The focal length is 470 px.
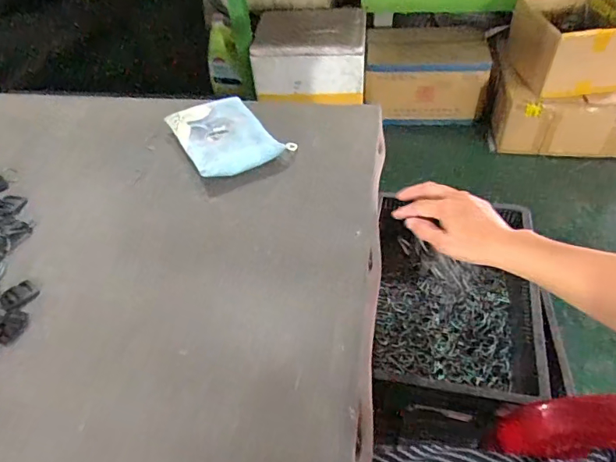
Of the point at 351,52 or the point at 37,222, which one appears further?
the point at 351,52

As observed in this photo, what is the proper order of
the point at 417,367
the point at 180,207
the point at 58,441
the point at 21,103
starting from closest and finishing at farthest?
the point at 58,441 → the point at 180,207 → the point at 417,367 → the point at 21,103

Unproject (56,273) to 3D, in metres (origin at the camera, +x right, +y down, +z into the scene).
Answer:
(-0.290, 0.049, 0.543)

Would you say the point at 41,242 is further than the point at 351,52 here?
No

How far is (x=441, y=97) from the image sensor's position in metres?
1.573

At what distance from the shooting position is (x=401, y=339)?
2.432ft

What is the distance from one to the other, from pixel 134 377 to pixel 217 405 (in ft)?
0.290

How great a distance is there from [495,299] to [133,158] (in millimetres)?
603

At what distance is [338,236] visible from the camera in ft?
1.847

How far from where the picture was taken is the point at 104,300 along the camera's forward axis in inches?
20.55

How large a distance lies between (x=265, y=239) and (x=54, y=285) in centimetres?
24.3

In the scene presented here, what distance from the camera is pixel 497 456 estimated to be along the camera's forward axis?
1.576 ft

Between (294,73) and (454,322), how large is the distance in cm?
112.4

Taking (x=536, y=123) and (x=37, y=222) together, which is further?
(x=536, y=123)

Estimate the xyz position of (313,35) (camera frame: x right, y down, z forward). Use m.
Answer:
(0.017, -0.638, 1.535)

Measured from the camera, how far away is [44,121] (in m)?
0.791

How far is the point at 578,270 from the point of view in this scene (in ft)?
1.384

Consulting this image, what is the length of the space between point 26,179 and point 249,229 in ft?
1.135

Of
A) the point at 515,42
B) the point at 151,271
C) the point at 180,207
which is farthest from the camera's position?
the point at 515,42

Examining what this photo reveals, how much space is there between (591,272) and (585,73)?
3.806ft

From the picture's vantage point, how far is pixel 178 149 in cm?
67.1

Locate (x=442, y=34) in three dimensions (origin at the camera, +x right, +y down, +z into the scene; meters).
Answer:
(0.470, -0.685, 1.642)

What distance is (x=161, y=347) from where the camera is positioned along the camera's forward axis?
480mm
